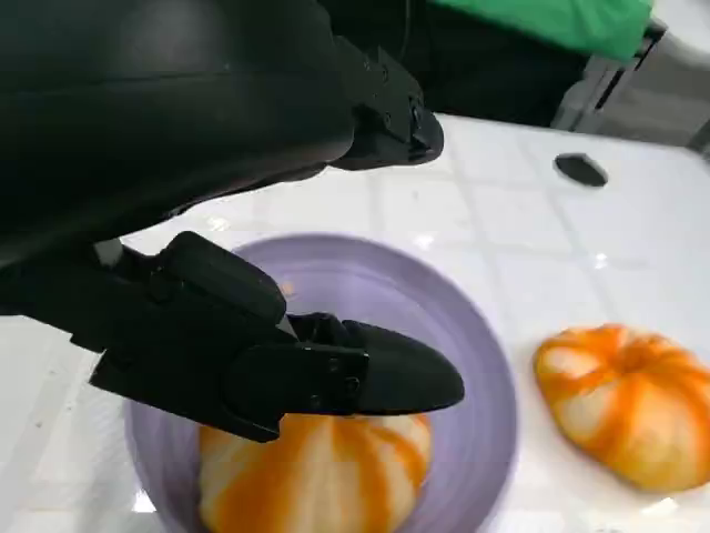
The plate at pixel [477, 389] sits 25 cm from the camera.
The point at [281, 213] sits 33 cm from the camera.
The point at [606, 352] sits 26 cm from the camera.
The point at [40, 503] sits 19 cm from the camera.
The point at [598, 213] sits 41 cm from the camera.
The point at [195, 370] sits 9 cm from the camera.
